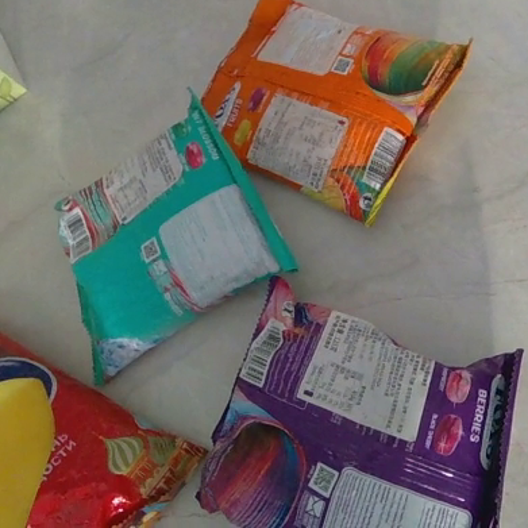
### If the arm picks up the purple packet @ (365, 420) and sets it down on the red packet @ (95, 454), is its sideways motion in the image leftward?
Yes.

### If you edit the photo so the teal-and-white packet @ (169, 238) and the orange packet @ (331, 103) trade places, would the orange packet @ (331, 103) then be on the left or right of the teal-and-white packet @ (169, 238)?
Left.

### If the gripper slid straight sideways into the teal-and-white packet @ (169, 238), which side of the teal-and-white packet @ (169, 238), as the camera sees it, would take the hit, left or right?
Right.

### Which way would you flick the red packet @ (95, 454), right or left from the camera's view, to shrink its gap to the purple packet @ (365, 420)?
Right.

